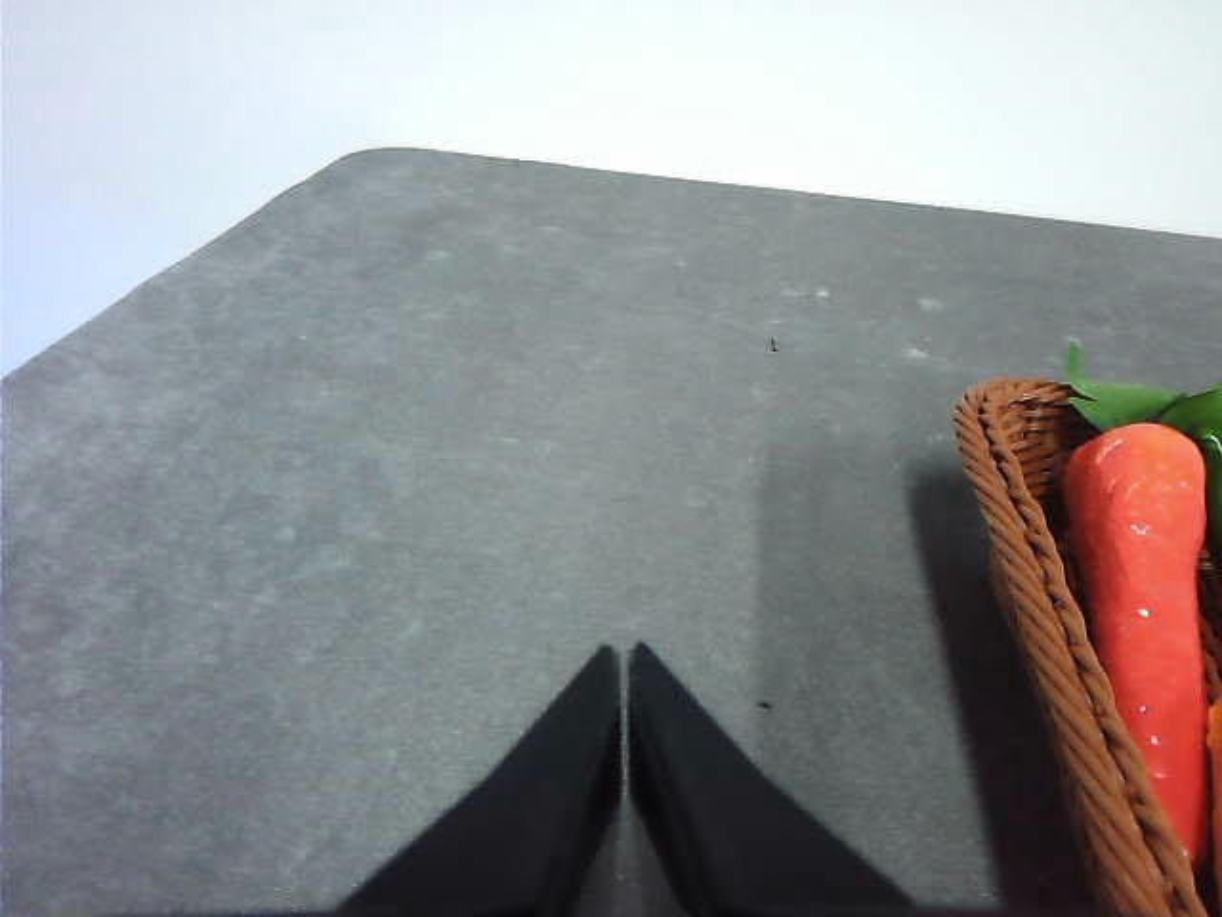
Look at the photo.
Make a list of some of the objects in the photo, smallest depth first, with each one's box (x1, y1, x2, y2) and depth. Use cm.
red plastic vegetable: [1064, 422, 1209, 864]; 27.0 cm
green vegetable: [1067, 340, 1222, 567]; 30.4 cm
brown wicker basket: [955, 378, 1222, 917]; 31.4 cm

